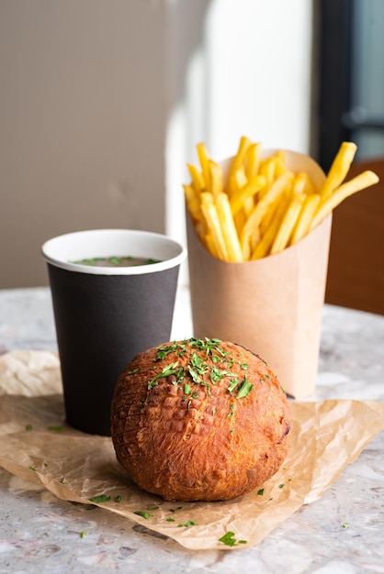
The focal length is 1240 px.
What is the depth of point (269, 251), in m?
0.742
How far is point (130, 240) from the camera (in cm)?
73.5
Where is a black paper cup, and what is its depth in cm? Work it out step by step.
Position in the image: (107, 312)
Endpoints: (78, 429), (128, 231)
Size in pixels = √((128 − 78)² + (429 − 231)²) = 204 px
Actual size ≈ 11.4 cm
Depth = focal length × actual size / size in pixels = 1240 × 11.4 / 204 = 69.3 cm
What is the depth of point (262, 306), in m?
0.740
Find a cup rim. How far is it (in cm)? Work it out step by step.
Position in the image: (100, 248)
Endpoints: (41, 250), (185, 250)
Size in pixels = 185 − 41 = 144 px
Actual size ≈ 8.4 cm
Depth = focal length × actual size / size in pixels = 1240 × 8.4 / 144 = 72.3 cm
